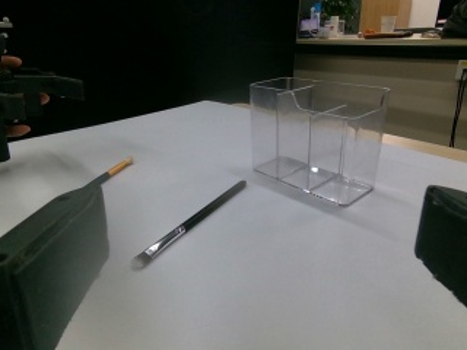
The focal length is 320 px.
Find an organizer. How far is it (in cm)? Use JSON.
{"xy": [317, 118], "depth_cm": 28.0}
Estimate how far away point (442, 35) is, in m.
1.225
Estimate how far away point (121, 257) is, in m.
0.246
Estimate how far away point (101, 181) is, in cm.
36.5
